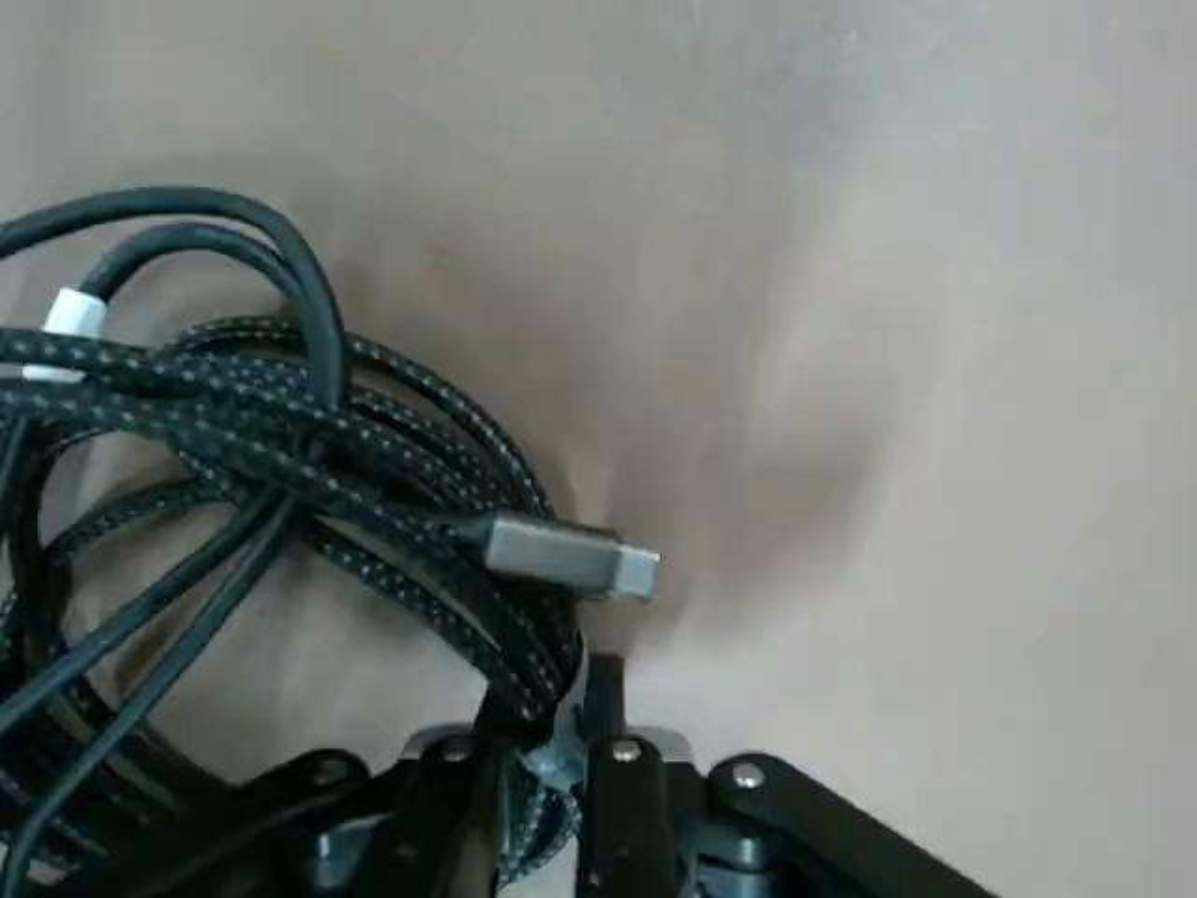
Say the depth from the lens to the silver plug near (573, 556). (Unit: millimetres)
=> The depth is 114 mm.
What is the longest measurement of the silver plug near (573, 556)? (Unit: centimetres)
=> About 2.8 cm.
